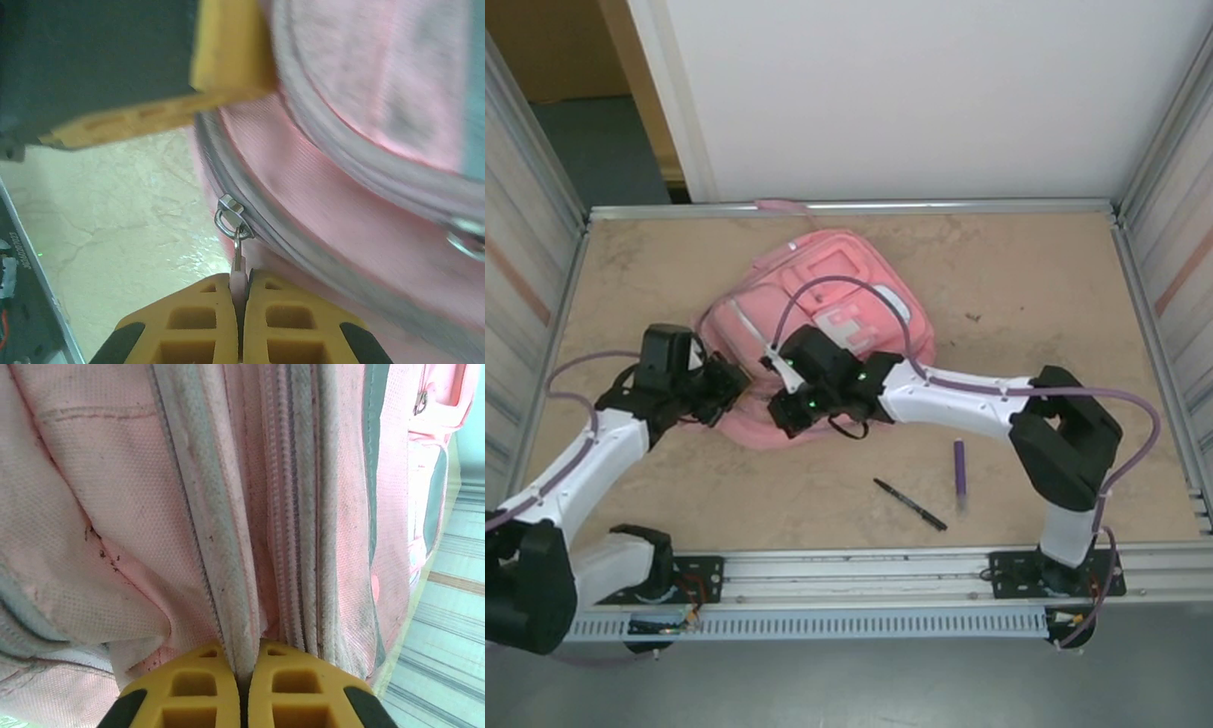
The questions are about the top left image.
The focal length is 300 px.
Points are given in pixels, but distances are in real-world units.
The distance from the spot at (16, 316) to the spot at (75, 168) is 13.7 cm.
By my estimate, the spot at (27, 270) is 27.3 cm from the camera.
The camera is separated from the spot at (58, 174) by 28.3 cm.
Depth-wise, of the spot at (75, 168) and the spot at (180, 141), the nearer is the spot at (180, 141).
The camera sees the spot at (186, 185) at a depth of 22.4 cm.
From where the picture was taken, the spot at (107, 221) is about 25.0 cm away.
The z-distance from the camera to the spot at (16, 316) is 25.6 cm.
